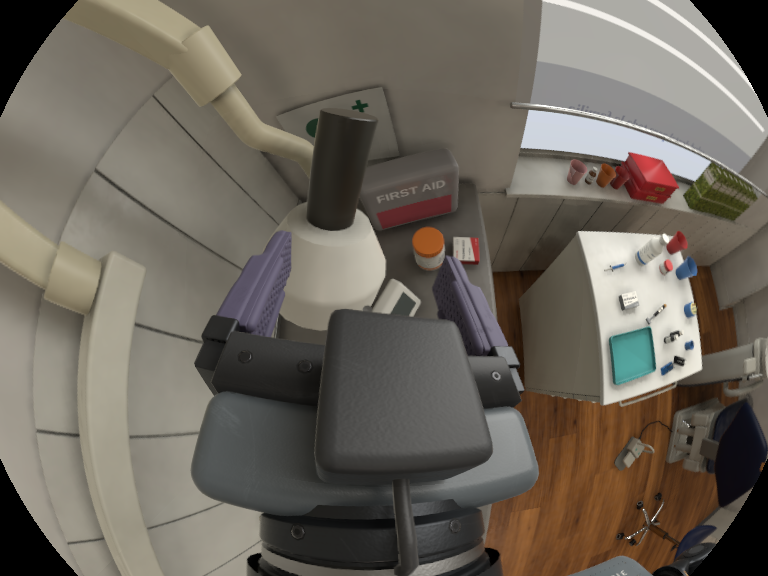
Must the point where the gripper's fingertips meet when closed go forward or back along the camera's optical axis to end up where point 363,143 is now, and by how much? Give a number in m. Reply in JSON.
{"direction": "forward", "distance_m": 0.085}

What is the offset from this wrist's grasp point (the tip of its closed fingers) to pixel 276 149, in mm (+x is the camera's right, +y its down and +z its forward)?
(-132, -167, 124)

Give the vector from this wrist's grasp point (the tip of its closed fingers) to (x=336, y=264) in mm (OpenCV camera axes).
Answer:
(-48, -13, 153)

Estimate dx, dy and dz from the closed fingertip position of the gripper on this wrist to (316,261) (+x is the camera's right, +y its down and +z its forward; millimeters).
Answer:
(-72, -16, 146)

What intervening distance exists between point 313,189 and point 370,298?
6.84 inches

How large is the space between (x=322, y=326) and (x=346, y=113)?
0.283m

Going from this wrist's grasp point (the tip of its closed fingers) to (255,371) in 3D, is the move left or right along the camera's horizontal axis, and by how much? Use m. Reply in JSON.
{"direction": "left", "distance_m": 0.024}

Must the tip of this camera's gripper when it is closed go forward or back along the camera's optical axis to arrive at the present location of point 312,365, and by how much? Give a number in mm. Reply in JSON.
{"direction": "back", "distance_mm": 91}

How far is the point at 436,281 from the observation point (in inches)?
6.53

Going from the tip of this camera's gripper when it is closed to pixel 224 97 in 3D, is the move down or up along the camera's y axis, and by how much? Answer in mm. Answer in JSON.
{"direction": "up", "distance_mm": 190}

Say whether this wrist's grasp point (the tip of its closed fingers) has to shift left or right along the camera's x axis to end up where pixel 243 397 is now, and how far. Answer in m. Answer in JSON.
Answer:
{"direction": "left", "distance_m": 0.025}

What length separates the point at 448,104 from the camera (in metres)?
0.489

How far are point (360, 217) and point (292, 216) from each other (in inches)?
3.85

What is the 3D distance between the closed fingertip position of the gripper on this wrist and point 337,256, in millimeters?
159

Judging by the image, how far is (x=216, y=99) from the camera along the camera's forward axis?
0.177 m

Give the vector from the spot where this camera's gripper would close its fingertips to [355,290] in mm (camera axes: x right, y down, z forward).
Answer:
(-27, 20, 177)

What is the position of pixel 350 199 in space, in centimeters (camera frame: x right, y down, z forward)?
(-4.0, -10.7, 29.2)

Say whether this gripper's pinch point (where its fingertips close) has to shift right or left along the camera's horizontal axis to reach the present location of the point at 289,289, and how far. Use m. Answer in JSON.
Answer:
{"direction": "left", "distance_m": 0.111}

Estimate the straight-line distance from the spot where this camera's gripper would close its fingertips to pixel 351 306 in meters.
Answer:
0.194

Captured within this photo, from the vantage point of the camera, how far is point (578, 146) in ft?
2.273
